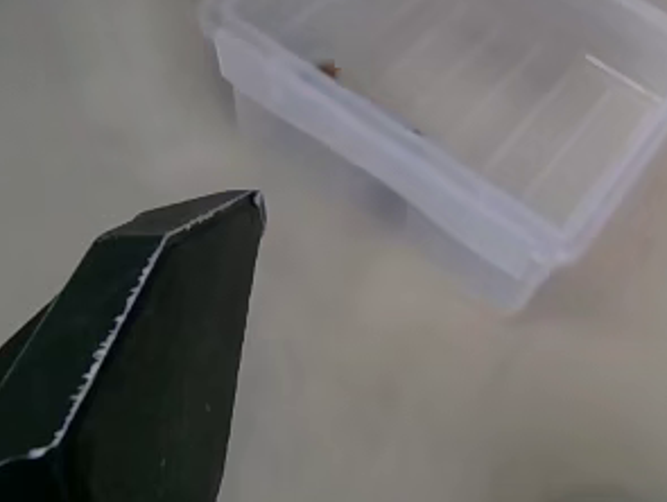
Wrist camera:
Is the box seen at (469, 102) less than 500 millimetres out from the lens?
A. No B. Yes
B
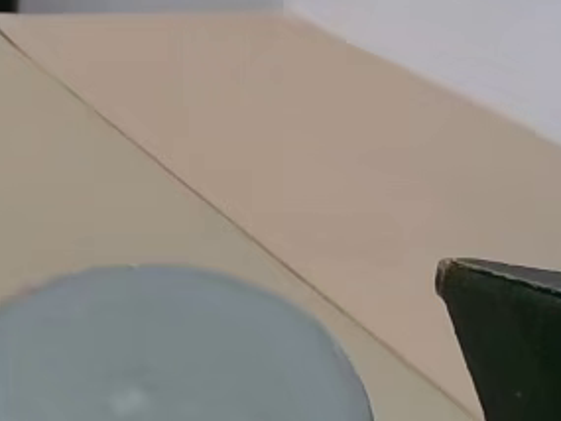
Is the surface at (538, 374) less than 50 millimetres out from the lens?
A. No B. Yes
A
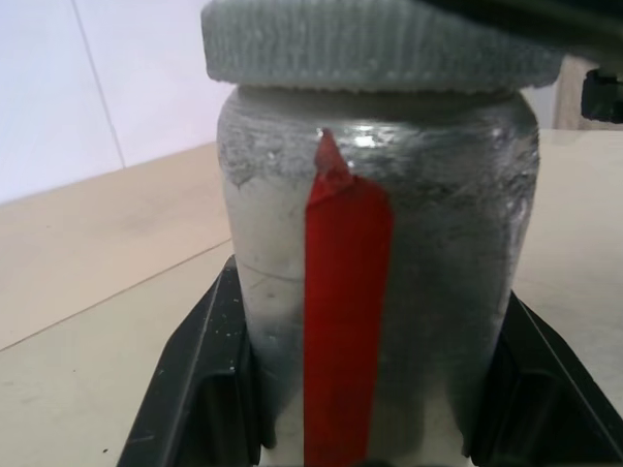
Is the surface at (42, 181) less than 1000 millimetres out from the lens?
A. No B. Yes
B
